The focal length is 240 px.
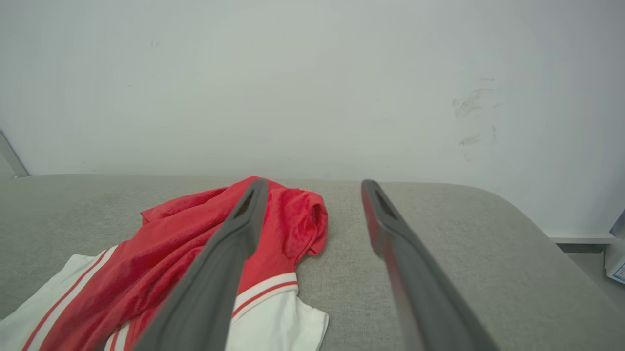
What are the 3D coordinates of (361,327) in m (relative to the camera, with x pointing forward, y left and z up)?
(0.211, -0.045, -0.140)

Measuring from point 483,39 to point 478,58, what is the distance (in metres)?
0.036

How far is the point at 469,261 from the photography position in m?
0.274

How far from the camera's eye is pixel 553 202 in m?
0.626

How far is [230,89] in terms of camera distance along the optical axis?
0.569 meters

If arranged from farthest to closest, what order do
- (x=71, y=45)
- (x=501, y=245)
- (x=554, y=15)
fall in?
1. (x=71, y=45)
2. (x=554, y=15)
3. (x=501, y=245)

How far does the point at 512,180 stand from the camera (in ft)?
1.993

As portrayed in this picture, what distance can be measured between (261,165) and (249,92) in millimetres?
194

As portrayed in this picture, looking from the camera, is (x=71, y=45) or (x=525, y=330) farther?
(x=71, y=45)

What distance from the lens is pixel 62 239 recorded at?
30.8cm

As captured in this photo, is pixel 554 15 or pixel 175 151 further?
pixel 175 151

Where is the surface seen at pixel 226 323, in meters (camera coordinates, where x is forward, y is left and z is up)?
(0.065, 0.024, -0.042)

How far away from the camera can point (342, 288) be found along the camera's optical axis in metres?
0.244

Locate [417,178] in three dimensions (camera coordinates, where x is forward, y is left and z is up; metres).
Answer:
(0.630, -0.283, -0.016)

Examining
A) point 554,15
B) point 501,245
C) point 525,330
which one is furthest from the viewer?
point 554,15

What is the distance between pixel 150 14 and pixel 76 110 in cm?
36.7

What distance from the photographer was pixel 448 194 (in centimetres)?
41.2

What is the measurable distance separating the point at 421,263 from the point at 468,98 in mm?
596

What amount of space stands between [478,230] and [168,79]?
701 millimetres

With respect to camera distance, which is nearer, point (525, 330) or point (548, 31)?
point (525, 330)

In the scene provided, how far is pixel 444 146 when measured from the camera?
0.583 metres

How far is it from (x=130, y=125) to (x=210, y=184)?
1.291ft

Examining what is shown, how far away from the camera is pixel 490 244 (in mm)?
300
